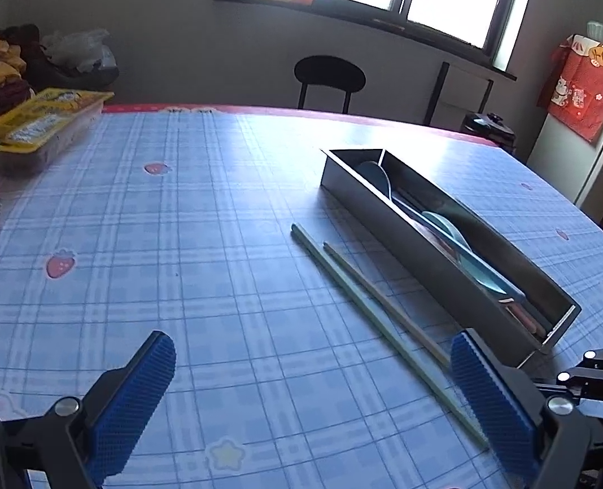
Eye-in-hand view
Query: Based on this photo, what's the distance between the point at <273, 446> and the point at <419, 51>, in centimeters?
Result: 156
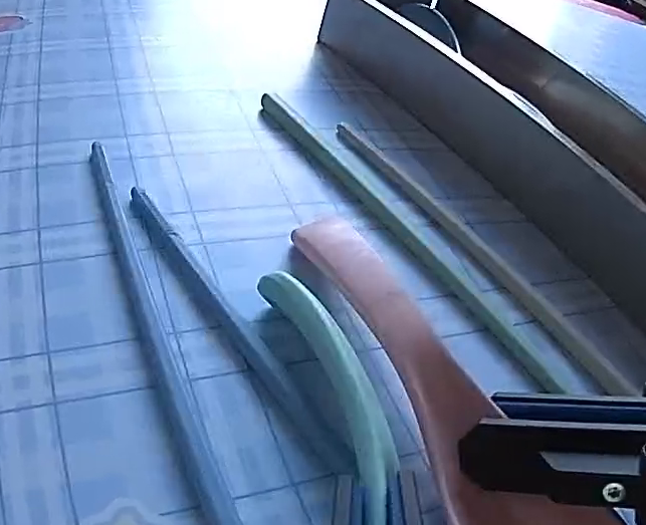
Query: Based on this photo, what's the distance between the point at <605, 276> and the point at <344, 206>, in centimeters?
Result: 10
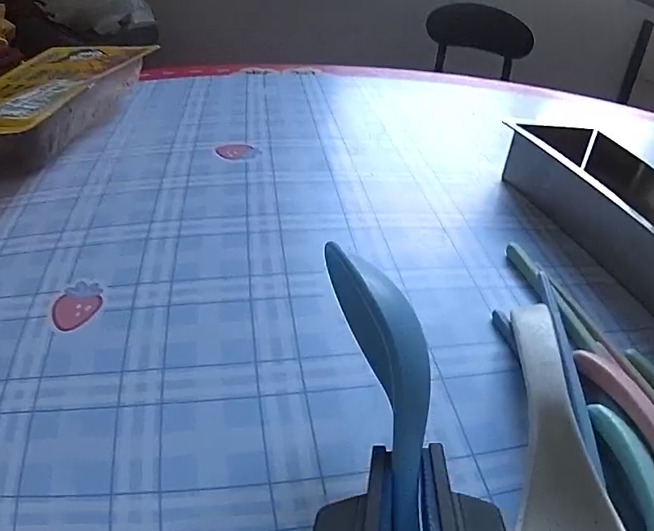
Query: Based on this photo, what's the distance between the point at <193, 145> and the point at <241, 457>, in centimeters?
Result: 24
